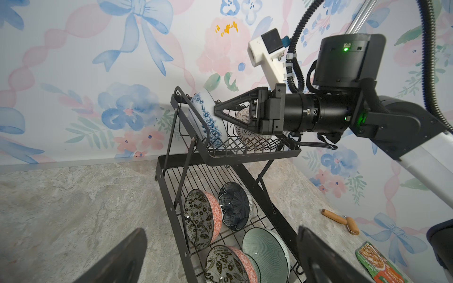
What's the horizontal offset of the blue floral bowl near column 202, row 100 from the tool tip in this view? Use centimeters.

Close to 3.7 cm left.

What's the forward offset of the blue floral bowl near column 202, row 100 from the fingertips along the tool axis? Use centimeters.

22.0 cm more.

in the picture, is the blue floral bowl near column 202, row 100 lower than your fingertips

No.

